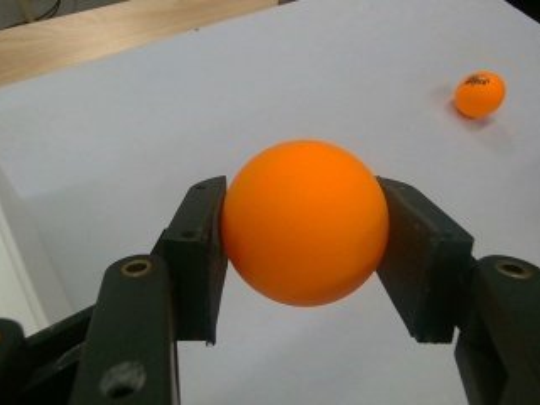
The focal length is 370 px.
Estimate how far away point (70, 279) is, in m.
0.219
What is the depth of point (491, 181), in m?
0.307
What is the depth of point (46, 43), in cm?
35.1
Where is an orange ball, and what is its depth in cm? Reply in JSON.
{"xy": [304, 210], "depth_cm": 8.1}
